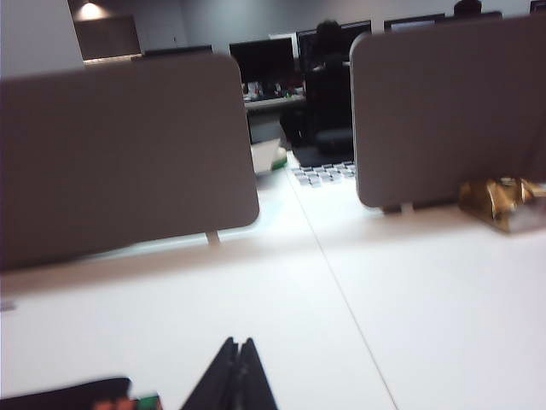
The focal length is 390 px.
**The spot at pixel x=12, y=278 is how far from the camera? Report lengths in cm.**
73.4cm, roughly.

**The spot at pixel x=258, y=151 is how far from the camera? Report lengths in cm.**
122.4cm, roughly.

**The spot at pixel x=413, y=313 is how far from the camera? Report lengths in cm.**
49.9cm, roughly.

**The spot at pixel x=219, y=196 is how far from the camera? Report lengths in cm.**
73.8cm, roughly.

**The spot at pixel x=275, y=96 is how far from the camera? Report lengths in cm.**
381.1cm, roughly.

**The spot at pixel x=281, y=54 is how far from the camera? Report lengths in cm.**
385.4cm, roughly.

